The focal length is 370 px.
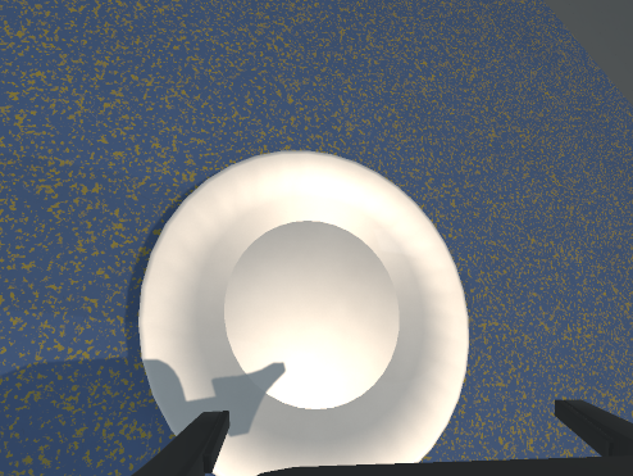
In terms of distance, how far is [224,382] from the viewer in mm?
226

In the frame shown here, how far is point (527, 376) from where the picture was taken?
317mm

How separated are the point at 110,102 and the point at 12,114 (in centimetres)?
5.8

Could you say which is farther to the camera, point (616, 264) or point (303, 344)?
point (616, 264)

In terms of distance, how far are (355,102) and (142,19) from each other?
18.6 cm

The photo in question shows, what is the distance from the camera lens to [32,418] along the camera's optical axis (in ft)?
0.64

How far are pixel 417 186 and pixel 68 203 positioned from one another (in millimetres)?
270

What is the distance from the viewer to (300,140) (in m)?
0.31

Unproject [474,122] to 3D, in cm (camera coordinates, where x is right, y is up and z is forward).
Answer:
(16.7, 12.2, 39.5)

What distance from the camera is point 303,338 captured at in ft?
0.84

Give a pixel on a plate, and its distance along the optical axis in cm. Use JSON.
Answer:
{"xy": [304, 317], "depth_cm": 26.0}

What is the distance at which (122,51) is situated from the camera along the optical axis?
27.9 centimetres

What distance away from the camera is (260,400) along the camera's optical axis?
9.14 inches

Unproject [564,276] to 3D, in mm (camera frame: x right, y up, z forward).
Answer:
(246, -38, 371)

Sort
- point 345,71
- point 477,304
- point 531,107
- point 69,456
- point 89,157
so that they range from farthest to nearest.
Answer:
point 531,107, point 345,71, point 477,304, point 89,157, point 69,456

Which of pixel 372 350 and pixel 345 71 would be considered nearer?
pixel 372 350

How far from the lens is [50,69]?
0.26 metres

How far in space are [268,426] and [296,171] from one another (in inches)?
6.83
